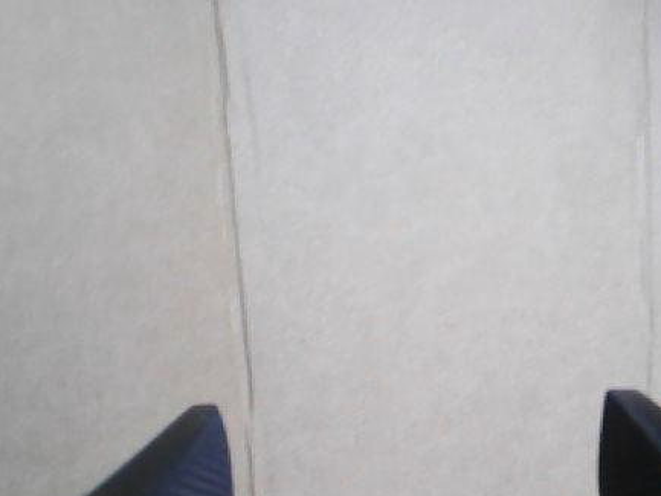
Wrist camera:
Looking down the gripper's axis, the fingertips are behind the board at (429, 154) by 0.17 m.
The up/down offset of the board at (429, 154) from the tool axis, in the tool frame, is 0.01 m up.
